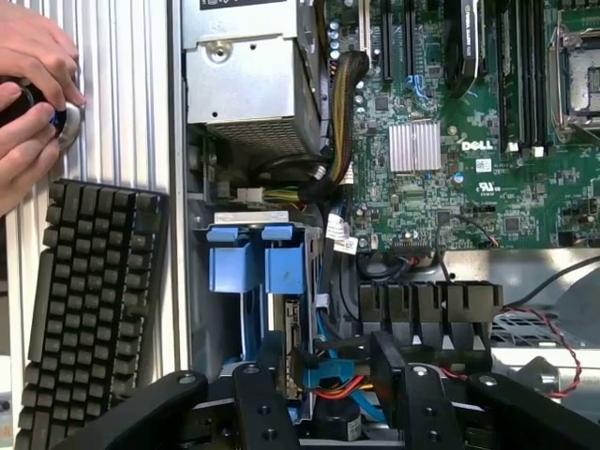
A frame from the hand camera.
Q1. What distance is the disk at pixel (251, 258) from the camera at? I need it in m.
A1. 0.230

Q2. What distance is the spot at (76, 60) from the camera at? I need it in m.
A2. 0.402

Q3. What distance is the spot at (41, 52) from the camera at? I need it in m.
A3. 0.357

Q4. What distance is the spot at (66, 147) from the camera at? I need it in m.
A4. 0.402

Q5. What distance is the spot at (198, 69) from the camera at? I need it in m.
A5. 0.212

Q6. What distance is the spot at (99, 379) from the camera at? I need it in m.
A6. 0.370

Q7. Tell me whether the spot at (420, 80) is closer to the camera than the spot at (321, 301). True or false?
A7. False.

